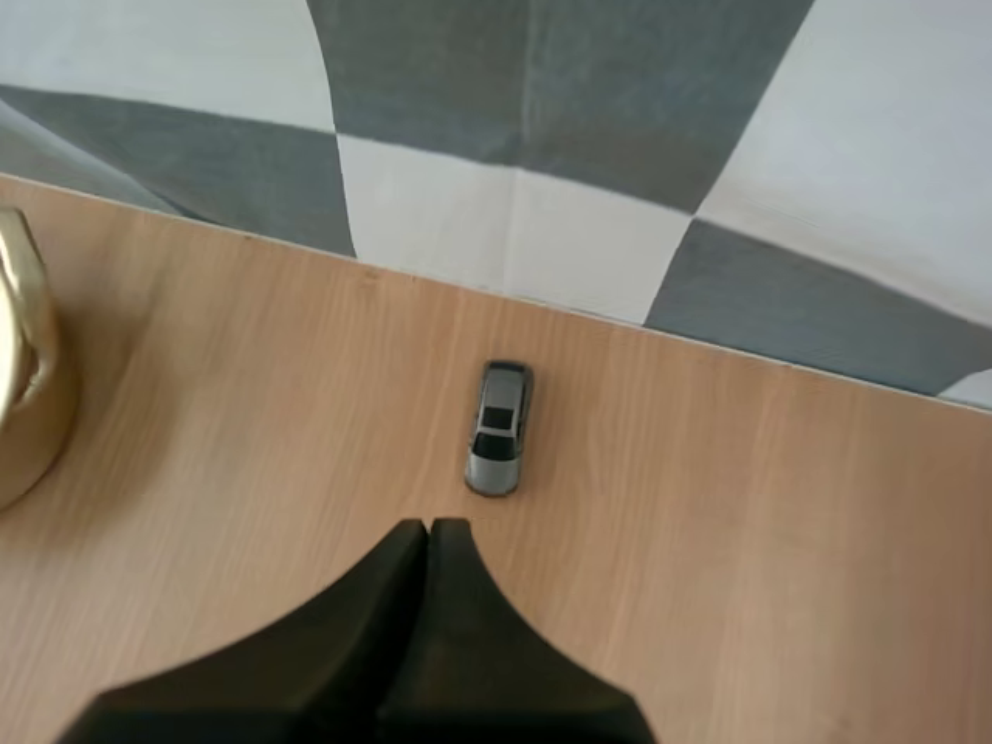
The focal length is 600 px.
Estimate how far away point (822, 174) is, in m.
0.195
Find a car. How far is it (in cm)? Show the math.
Position in the image: (507, 380)
Edge pixels: (489, 494), (509, 361)
Apparent size = √((509 - 489)² + (494 - 361)²) = 134 px
Physical size ≈ 6.4 cm
Distance = focal length · physical size / apparent size = 600 · 6.4 / 134 = 28.7 cm
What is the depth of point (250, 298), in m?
0.317
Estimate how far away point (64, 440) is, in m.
0.299
